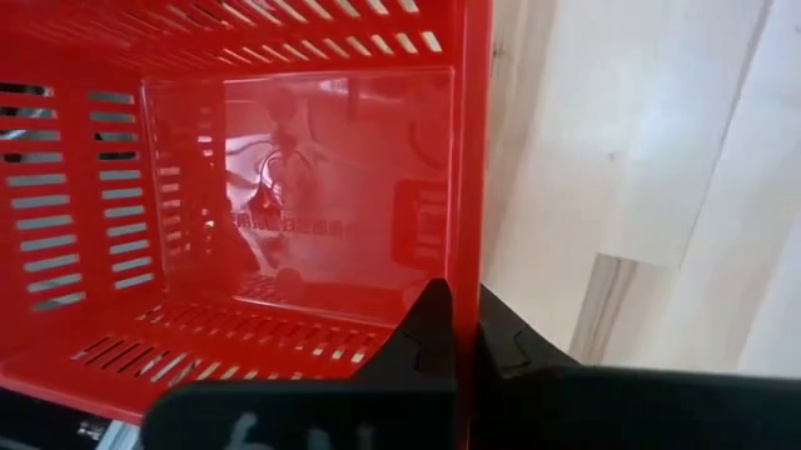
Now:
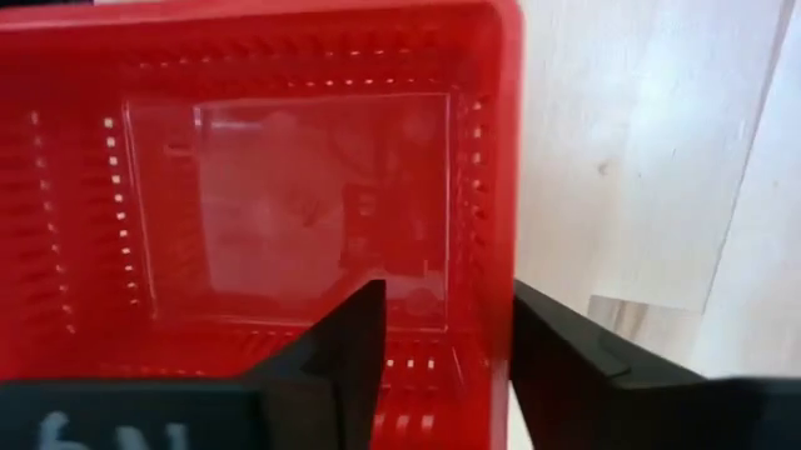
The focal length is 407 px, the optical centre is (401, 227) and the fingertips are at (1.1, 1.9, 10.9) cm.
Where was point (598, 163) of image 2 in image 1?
[609, 152]
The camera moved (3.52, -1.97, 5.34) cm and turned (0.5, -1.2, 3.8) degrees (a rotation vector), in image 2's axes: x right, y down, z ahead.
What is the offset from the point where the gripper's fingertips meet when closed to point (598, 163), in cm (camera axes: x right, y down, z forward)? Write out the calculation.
In image 1: (609, 152)
Lens distortion: small
With the camera's turn undone = (609, 152) rotated by (-0.5, 1.2, -3.8) degrees = (614, 141)
Parallax in y = 141 - 163 = -22 px
Pixels from centre = 141 - 227 = -86 px
Depth = (focal length * move down - pixels from centre * move ahead) / parallax = (407 * (-1.97) - (-86) * 5.34) / (-22) = (-801.79 - (-459.24)) / (-22) = -342.55 / (-22) = 15.6 cm
Right of the camera = (x - centre x) * depth / focal length = (598 - 401) * 15.6 / 407 = 7.6 cm
Down from the camera = (y - centre y) * depth / focal length = (163 - 227) * 15.6 / 407 = -2.5 cm
Offset = (right, down, depth) - fingertips = (7.6, -2.5, 15.6) - (1.1, 1.9, 10.9) = (6.5, -4.4, 4.7) cm
Between the fingers? no
